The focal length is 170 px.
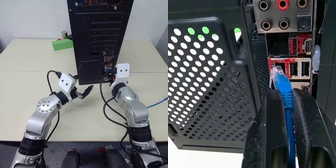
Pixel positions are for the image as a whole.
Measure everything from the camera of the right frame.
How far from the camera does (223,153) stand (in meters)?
0.215

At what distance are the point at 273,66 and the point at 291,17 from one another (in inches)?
1.54

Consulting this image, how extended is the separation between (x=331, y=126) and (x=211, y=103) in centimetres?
12.2

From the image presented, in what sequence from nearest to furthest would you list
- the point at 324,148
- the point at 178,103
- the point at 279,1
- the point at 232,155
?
the point at 324,148
the point at 279,1
the point at 178,103
the point at 232,155

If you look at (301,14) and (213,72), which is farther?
(213,72)

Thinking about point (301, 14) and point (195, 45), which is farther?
point (195, 45)

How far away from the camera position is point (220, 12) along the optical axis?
0.111 m

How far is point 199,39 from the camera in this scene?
0.123m

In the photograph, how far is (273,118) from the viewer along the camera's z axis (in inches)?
2.66

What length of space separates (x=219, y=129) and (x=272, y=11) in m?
0.137

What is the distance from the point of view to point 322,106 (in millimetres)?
145

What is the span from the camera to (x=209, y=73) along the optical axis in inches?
5.59

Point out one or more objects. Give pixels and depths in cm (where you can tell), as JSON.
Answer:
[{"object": "red-framed port", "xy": [278, 65], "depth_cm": 13.0}, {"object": "blue ethernet cable", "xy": [284, 89]}]

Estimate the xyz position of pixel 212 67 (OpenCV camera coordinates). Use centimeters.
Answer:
(-3.1, -1.3, 13.8)

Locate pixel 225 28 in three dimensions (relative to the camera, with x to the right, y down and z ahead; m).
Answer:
(-0.018, -0.038, 0.117)

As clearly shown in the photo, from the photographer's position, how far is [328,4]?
95 millimetres

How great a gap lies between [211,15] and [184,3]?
1.8 cm

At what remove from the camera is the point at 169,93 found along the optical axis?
16.5cm
